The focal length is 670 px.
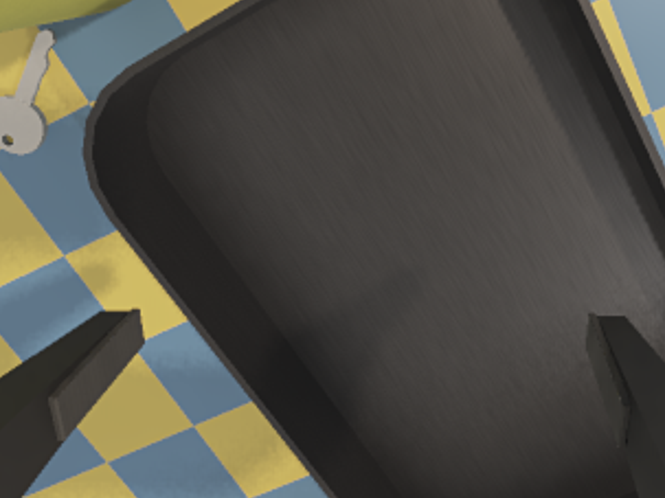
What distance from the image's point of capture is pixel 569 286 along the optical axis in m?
0.247

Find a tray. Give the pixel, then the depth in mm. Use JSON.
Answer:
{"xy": [431, 249], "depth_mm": 250}

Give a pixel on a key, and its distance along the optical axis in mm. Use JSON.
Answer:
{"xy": [23, 106], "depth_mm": 253}

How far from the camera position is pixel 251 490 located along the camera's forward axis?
0.318 metres

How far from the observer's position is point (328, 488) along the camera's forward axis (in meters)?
0.256

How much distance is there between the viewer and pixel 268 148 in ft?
0.799
